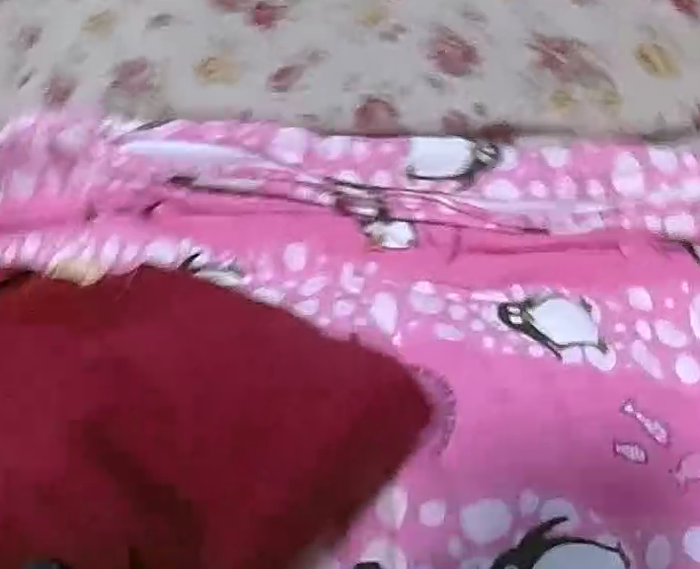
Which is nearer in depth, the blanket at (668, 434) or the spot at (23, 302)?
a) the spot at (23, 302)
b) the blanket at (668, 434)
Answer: b
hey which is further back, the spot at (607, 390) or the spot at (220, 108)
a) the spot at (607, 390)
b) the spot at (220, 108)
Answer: b
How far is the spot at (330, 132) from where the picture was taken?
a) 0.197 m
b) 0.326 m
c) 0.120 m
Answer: b
